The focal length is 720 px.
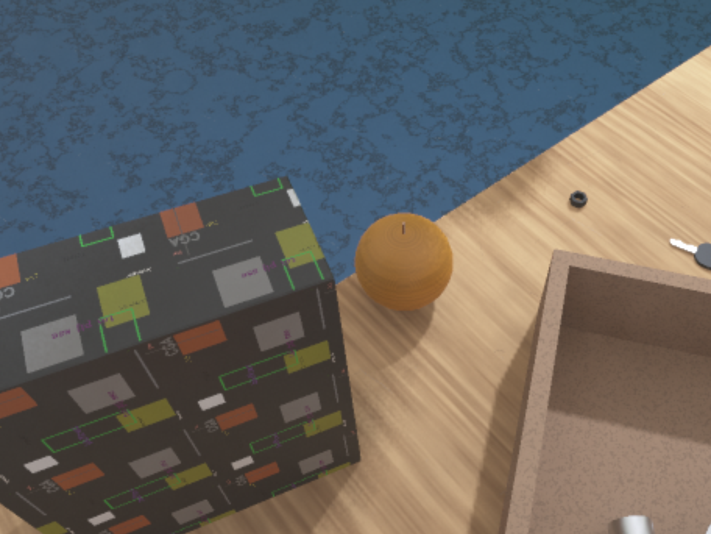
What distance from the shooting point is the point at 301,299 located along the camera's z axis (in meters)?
0.31

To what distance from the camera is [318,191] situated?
167.3cm

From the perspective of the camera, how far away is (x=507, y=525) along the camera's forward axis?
35.7cm

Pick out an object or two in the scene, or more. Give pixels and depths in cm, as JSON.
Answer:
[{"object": "box", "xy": [133, 372], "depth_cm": 30.2}, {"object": "key", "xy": [703, 255], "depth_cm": 54.0}]

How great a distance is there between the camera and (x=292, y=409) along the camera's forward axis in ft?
1.23

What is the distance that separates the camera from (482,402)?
1.579ft

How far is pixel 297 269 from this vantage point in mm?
306

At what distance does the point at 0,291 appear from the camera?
1.012 feet

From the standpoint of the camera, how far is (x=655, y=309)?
463 mm
